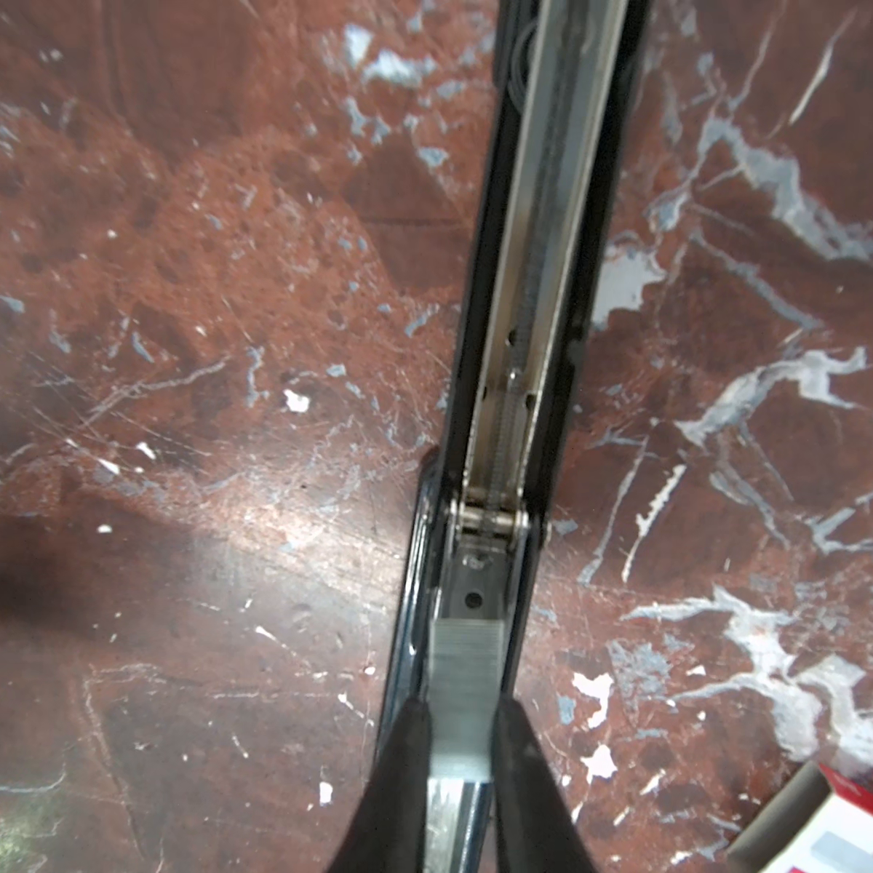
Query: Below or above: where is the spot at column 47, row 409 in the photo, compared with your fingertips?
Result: Above.
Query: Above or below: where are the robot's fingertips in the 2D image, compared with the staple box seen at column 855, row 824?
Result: Above.
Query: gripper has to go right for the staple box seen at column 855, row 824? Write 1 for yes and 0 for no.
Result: 1
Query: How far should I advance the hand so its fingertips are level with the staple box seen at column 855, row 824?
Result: 0.010 m.
